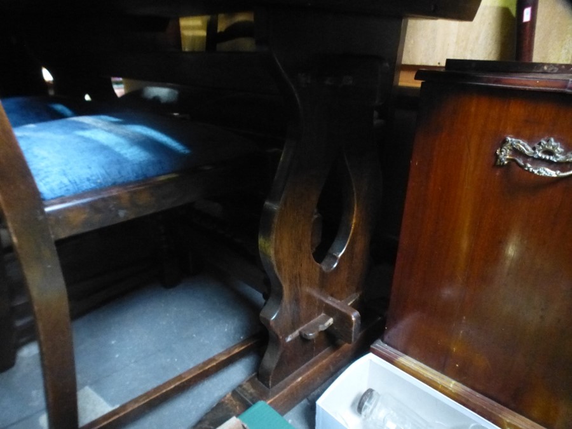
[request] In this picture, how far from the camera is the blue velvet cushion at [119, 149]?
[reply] About 86.6 centimetres.
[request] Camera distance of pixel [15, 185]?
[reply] About 69.9 centimetres.
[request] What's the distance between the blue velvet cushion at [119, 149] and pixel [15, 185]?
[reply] About 19.9 centimetres.
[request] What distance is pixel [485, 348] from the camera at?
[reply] About 90.7 centimetres.
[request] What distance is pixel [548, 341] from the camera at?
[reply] About 82.8 centimetres.
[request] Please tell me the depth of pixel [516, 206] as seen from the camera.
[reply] About 81.0 centimetres.
